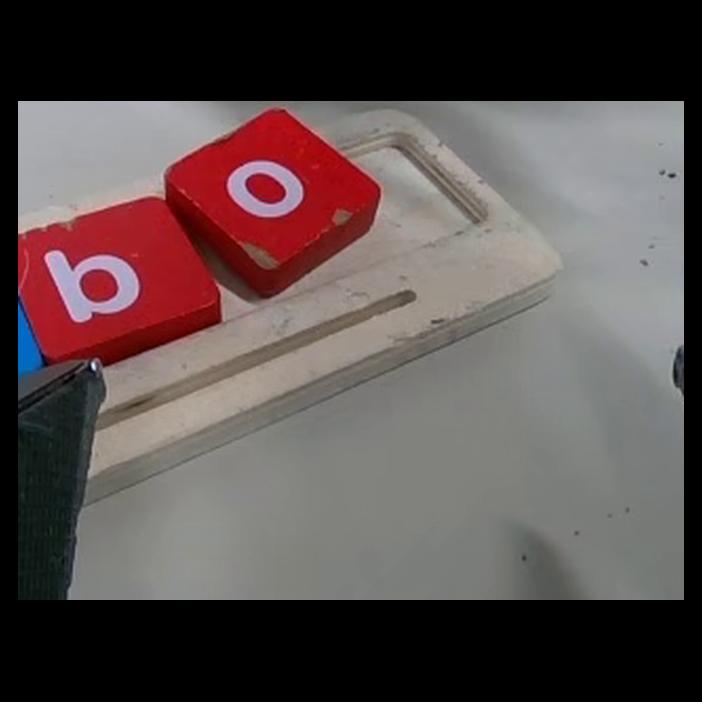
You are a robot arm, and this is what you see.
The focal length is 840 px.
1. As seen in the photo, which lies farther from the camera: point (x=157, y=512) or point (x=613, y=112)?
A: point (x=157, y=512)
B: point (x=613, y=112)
B
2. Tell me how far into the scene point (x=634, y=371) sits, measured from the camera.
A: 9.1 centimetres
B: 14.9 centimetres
B
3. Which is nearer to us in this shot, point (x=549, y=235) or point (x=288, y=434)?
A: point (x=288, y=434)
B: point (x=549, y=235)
A
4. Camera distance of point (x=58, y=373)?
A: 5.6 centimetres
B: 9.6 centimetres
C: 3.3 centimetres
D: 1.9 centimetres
B
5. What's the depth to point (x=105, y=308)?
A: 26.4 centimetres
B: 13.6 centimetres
B
